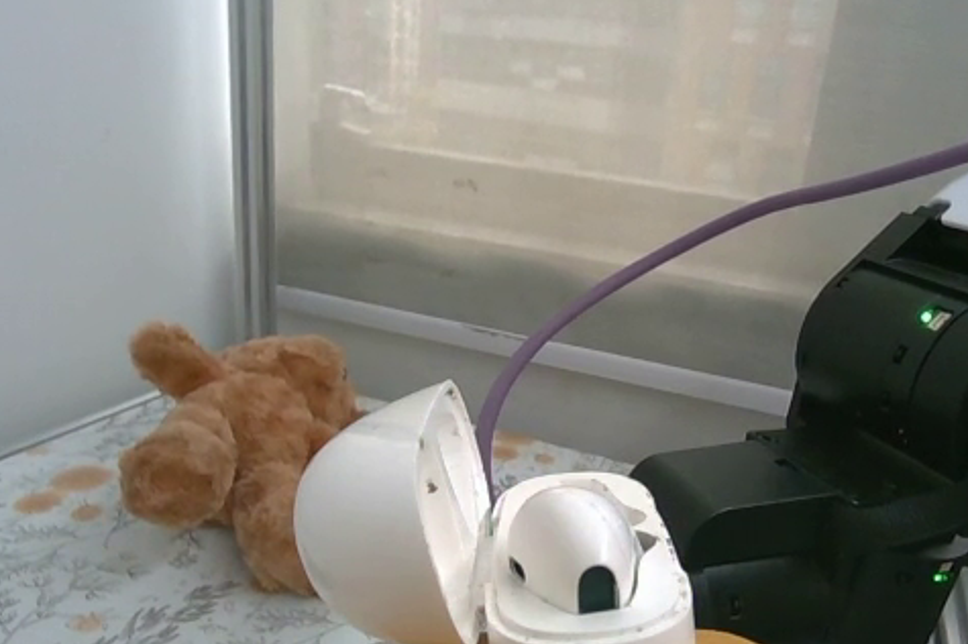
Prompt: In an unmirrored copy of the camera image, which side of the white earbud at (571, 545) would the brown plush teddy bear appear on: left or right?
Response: Left.

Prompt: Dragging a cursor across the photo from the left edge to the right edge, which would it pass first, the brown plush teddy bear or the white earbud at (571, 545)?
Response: The brown plush teddy bear.

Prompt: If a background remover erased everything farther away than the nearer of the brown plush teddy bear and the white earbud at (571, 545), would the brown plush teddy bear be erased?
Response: Yes.

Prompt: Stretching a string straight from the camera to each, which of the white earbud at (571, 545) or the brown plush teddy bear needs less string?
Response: The white earbud.

